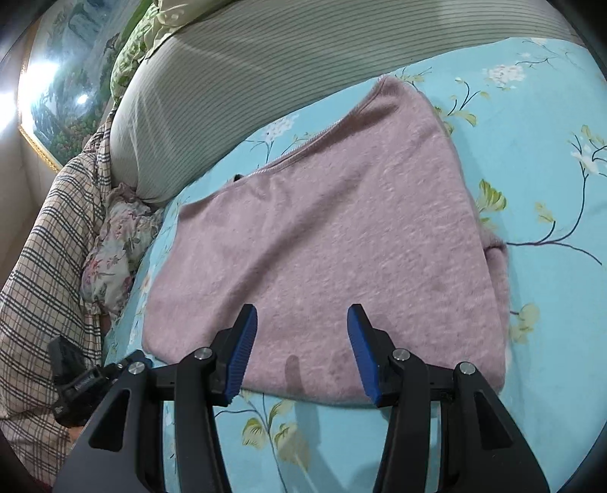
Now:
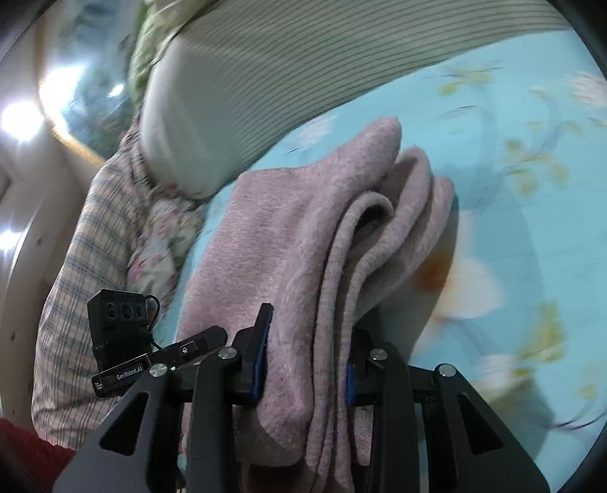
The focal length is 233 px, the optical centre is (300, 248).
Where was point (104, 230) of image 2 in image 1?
[62, 225]
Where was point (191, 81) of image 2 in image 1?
[176, 78]
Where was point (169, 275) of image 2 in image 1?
[123, 278]
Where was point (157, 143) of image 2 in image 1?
[127, 139]
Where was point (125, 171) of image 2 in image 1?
[89, 169]
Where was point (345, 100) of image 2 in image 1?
[306, 104]
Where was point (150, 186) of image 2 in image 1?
[111, 187]
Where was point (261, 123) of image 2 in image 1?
[230, 123]
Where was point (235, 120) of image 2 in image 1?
[207, 119]
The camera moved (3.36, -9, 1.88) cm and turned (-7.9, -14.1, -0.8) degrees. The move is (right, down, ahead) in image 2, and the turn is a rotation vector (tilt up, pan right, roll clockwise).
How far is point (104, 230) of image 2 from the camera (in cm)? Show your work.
Same point in image 1: (62, 225)
Lens distortion: too large to triangulate
Depth by eye ≈ 55.9 cm
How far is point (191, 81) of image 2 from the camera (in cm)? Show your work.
Same point in image 1: (176, 78)
Lens distortion: too large to triangulate
Depth by eye ≈ 31.6 cm
